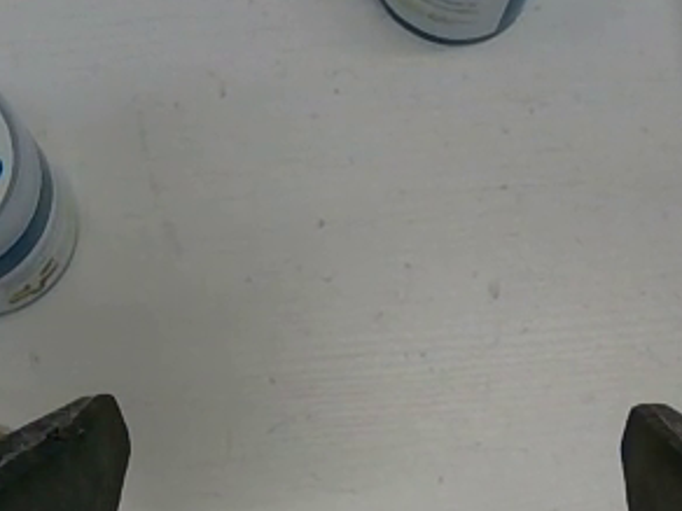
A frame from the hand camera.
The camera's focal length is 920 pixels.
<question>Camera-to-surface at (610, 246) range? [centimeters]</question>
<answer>35.0 cm</answer>
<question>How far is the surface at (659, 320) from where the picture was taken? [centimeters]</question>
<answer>34.3 cm</answer>
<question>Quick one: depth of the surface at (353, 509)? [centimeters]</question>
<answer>32.0 cm</answer>
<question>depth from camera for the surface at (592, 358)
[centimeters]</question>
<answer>33.8 cm</answer>
